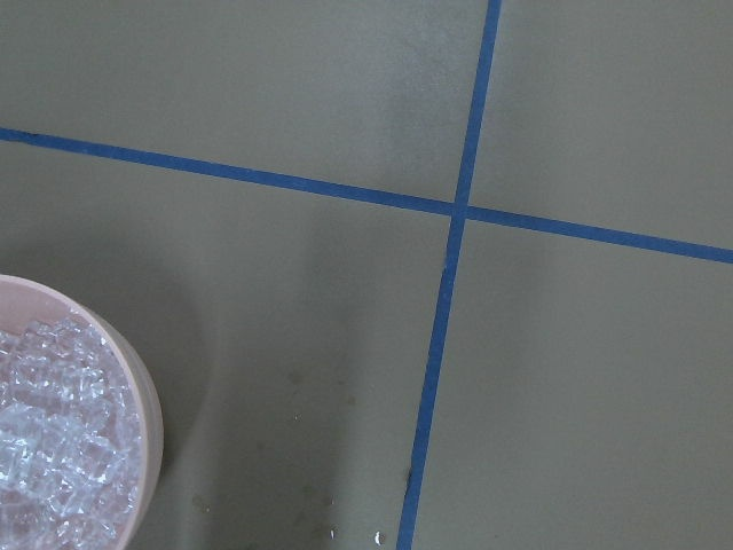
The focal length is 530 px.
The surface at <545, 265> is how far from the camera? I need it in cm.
approximately 38.6 cm
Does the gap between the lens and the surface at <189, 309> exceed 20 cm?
yes
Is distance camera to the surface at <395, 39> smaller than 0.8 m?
yes
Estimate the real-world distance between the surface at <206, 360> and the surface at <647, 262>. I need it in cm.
approximately 32.7 cm
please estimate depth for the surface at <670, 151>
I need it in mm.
approximately 395 mm
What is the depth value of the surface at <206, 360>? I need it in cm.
approximately 38.2 cm
